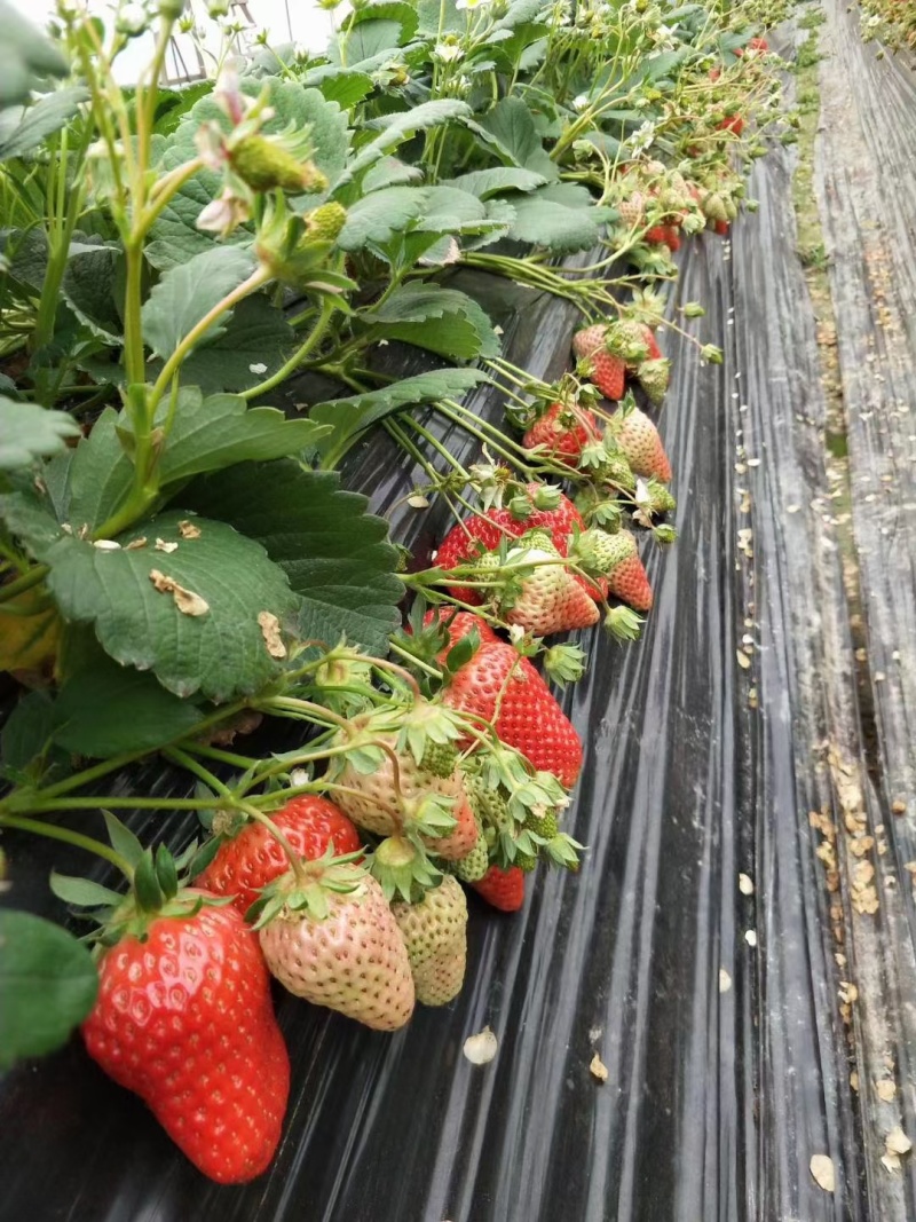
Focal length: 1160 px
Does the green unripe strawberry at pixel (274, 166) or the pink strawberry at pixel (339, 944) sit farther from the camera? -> The more distant is the pink strawberry.
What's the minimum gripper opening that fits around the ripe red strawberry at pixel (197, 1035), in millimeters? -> About 39 millimeters across.
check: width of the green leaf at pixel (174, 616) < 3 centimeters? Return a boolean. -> False
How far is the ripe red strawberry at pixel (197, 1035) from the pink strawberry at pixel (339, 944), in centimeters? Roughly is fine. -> 4 centimeters
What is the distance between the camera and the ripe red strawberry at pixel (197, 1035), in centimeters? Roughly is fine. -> That's 25 centimeters.
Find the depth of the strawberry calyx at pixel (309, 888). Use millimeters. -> Close to 261 millimeters.
